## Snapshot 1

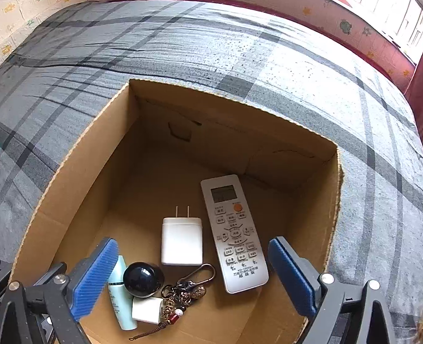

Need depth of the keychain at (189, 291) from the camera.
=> 17.0 cm.
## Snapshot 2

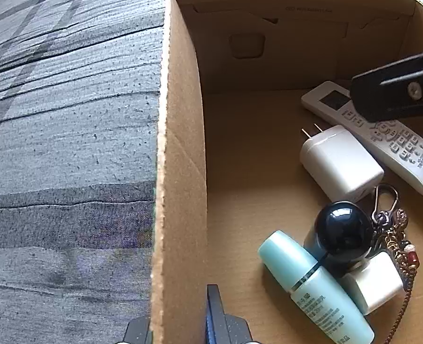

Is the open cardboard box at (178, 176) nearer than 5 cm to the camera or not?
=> No.
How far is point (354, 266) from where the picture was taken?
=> 14.6 cm.
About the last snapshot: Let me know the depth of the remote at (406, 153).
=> 18.5 cm.
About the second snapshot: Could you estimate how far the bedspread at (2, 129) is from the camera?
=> 27.3 cm.
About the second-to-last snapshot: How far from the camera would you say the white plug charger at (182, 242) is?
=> 17.8 cm.
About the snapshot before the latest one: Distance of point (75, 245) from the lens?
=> 15.8 cm.
